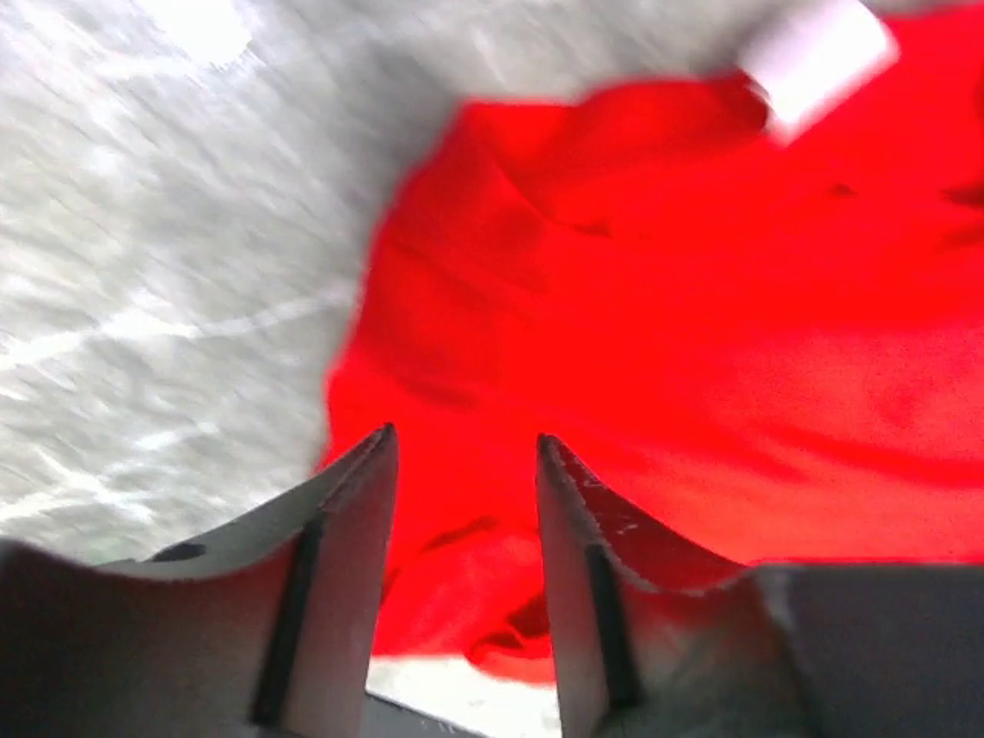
To get farther from the white label near column 824, row 49, which way should the gripper slide sideways in the camera's view, left or right? left
Which vertical edge of the frame is the closest one to the white label near column 824, row 49, right or left? right
Which thirds line could the cloth near column 740, row 315 reach without crossing the centre of the frame: left or right? right
Which direction, right or left, would a camera pan that heads away from the cloth near column 740, row 315? left
